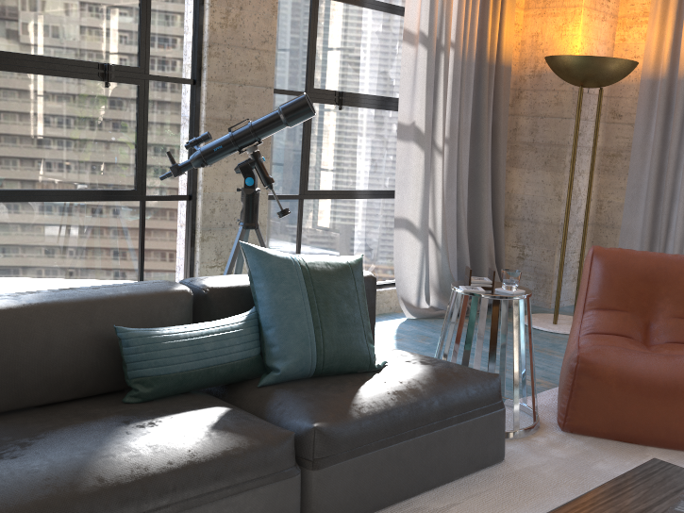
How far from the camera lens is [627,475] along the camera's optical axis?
94.3 inches

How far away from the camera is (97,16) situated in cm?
417

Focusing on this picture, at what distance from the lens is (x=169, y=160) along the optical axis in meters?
4.14

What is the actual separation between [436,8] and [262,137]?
6.59 feet

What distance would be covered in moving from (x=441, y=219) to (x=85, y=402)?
3423 mm

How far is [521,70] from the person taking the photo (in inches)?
252

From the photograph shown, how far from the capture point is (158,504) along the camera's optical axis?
7.16ft

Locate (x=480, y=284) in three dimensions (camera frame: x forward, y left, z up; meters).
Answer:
(3.63, -0.61, -0.12)

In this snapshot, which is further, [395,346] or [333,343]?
[395,346]

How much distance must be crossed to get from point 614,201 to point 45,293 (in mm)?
4921

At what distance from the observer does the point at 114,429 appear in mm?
2353

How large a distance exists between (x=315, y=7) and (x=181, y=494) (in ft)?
11.7

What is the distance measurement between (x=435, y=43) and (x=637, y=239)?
2.12m

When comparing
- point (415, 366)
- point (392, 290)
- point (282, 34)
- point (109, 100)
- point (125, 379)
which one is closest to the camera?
point (125, 379)

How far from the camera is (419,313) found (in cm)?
570

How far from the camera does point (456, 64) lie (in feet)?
18.6

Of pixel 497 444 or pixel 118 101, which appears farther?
pixel 118 101

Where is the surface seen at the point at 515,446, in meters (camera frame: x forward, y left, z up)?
(3.43, -0.72, -0.79)

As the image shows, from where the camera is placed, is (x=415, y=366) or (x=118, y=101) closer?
(x=415, y=366)

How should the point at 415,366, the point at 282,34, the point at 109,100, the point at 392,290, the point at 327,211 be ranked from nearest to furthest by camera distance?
the point at 415,366 → the point at 109,100 → the point at 282,34 → the point at 327,211 → the point at 392,290

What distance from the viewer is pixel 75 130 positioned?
418cm

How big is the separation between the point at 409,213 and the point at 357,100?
833mm

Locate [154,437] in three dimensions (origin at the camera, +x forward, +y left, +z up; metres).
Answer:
(2.32, 0.51, -0.50)
